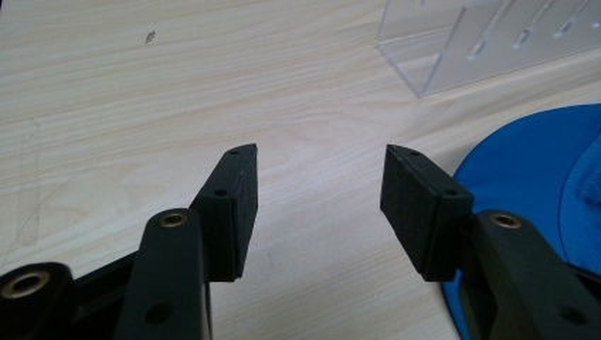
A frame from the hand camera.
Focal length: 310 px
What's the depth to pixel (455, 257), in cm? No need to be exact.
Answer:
8 centimetres.
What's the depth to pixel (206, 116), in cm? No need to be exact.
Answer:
20 centimetres.
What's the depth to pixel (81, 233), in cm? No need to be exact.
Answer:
16 centimetres.
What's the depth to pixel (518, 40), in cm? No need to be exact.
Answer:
21 centimetres.
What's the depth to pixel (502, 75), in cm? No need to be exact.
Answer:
24 centimetres.
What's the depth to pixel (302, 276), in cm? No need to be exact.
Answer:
15 centimetres.
